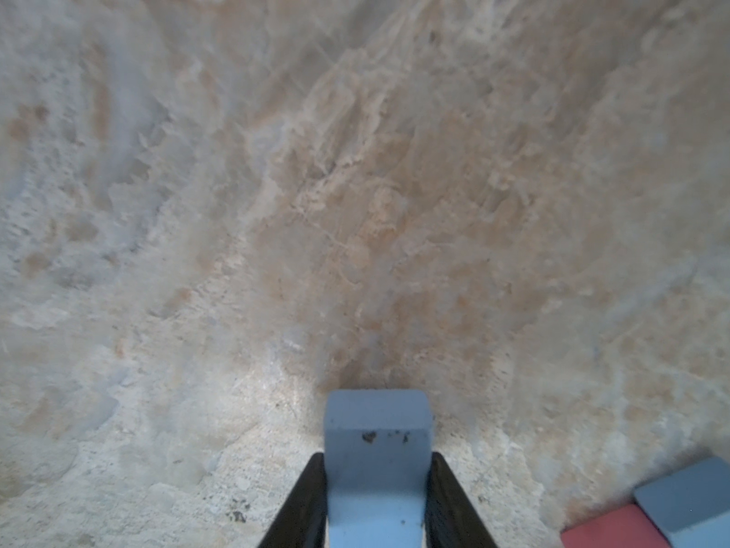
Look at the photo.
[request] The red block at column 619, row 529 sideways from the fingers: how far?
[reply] 84 mm right.
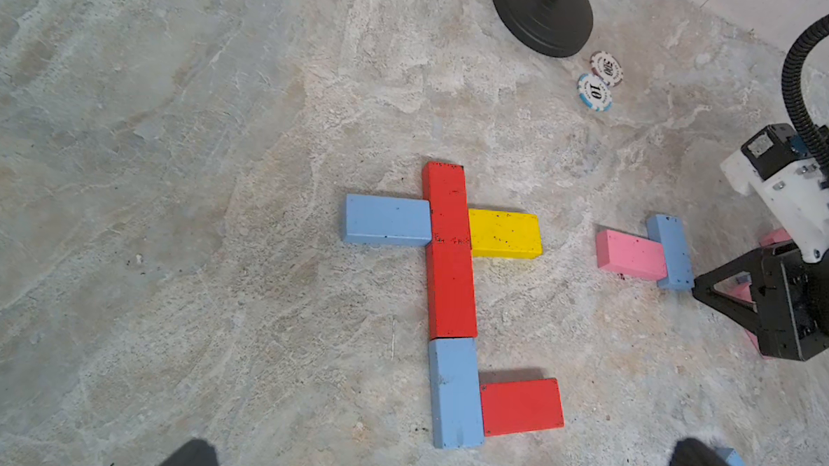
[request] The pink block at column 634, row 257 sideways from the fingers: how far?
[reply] 157 mm right.
